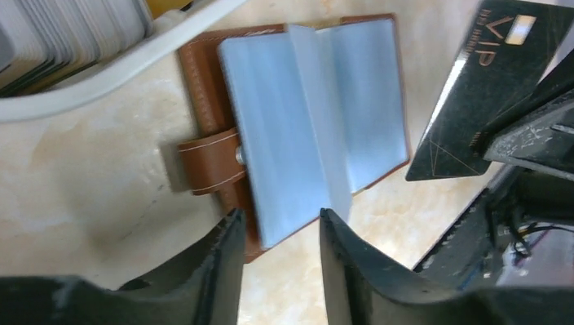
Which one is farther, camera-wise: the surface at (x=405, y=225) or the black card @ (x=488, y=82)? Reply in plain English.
Between the surface at (x=405, y=225) and the black card @ (x=488, y=82), the greater distance from the camera belongs to the surface at (x=405, y=225).
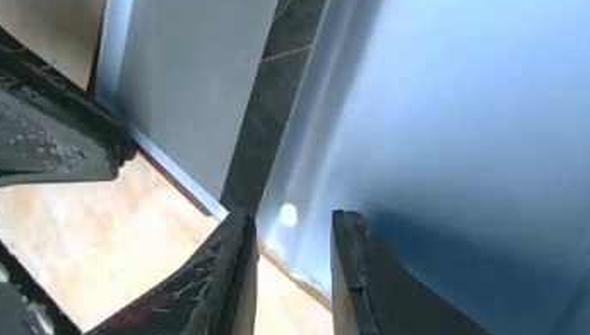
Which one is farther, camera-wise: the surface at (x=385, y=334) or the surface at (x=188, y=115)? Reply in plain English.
Between the surface at (x=385, y=334) and the surface at (x=188, y=115), the greater distance from the camera belongs to the surface at (x=188, y=115).
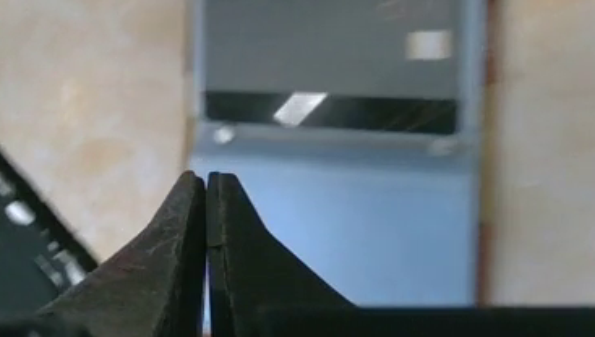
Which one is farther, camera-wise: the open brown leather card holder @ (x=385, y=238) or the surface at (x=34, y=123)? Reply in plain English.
Between the open brown leather card holder @ (x=385, y=238) and the surface at (x=34, y=123), the greater distance from the camera belongs to the surface at (x=34, y=123).
